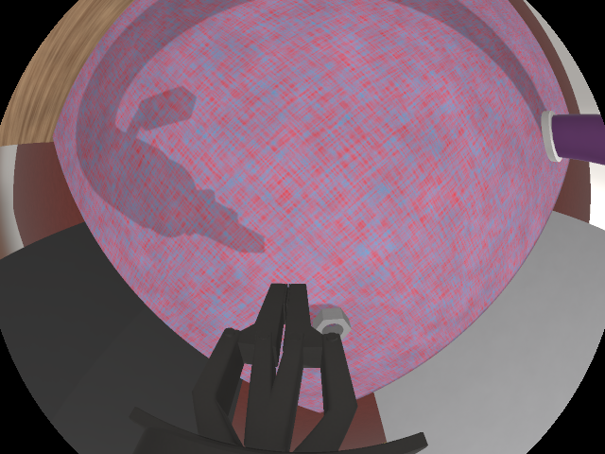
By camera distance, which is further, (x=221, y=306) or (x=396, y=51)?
(x=221, y=306)

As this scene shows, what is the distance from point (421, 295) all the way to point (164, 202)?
0.907ft

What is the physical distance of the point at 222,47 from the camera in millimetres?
115

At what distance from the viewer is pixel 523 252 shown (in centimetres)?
17.0

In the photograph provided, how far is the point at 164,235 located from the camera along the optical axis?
0.533ft

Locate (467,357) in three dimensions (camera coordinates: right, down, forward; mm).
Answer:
(460, 363, 330)

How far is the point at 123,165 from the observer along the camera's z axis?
142mm

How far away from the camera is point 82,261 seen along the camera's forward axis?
0.307 meters

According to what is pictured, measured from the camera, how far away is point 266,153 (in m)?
0.144

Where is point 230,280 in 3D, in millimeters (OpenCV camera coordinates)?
(-68, 50, 174)

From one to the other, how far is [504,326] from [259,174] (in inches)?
27.16

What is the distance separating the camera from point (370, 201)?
15.4cm

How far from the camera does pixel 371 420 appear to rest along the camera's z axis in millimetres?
1443

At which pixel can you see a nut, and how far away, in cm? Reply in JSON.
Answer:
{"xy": [330, 318], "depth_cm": 16.7}

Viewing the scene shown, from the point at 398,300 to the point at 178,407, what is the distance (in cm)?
57.6

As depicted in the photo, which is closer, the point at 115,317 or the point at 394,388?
the point at 115,317

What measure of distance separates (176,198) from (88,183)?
168 millimetres

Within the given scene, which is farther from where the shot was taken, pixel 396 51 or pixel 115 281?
pixel 115 281
